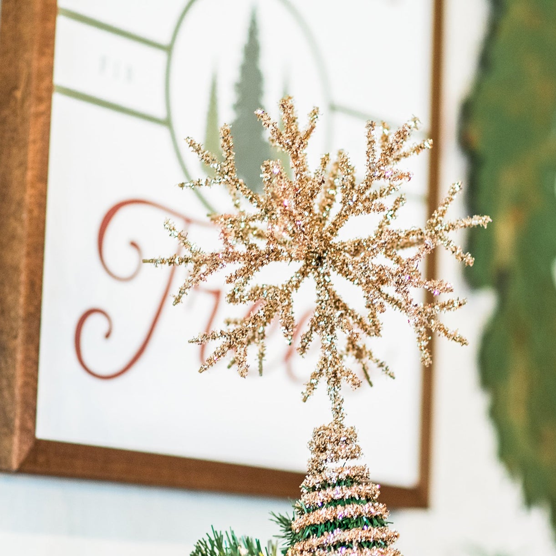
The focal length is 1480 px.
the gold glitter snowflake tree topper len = 26.4 cm
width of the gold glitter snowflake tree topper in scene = 17.5 cm
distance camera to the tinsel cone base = 87.3 cm
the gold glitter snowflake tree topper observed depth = 89.4 cm
